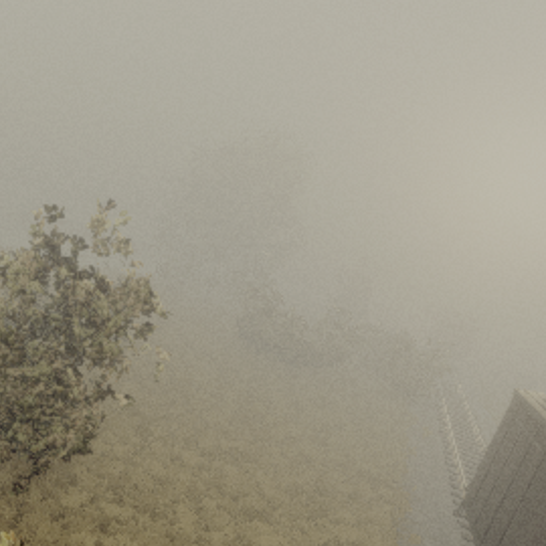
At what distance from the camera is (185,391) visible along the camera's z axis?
27.1 metres

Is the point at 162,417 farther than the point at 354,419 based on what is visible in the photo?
No

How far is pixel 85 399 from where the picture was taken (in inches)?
565

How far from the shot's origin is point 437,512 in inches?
886

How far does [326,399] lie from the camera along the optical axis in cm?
3484

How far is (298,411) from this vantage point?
102ft

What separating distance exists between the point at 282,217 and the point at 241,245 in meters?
3.77

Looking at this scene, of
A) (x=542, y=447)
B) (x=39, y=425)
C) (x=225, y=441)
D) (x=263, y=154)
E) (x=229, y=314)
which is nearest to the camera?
(x=39, y=425)

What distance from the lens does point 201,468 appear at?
1993 centimetres

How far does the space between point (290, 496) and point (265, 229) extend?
103 feet

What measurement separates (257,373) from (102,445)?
58.3ft

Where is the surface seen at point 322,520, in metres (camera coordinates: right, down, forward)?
(1.40, 7.13, 18.42)

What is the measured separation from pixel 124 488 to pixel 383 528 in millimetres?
8326

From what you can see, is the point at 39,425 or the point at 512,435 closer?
the point at 39,425

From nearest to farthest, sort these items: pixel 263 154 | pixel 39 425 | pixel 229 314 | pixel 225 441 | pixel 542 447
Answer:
pixel 39 425
pixel 542 447
pixel 225 441
pixel 263 154
pixel 229 314

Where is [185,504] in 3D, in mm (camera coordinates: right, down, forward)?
(-2273, 6139, 16371)

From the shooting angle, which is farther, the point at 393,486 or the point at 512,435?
the point at 393,486

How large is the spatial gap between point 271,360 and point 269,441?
15940 mm
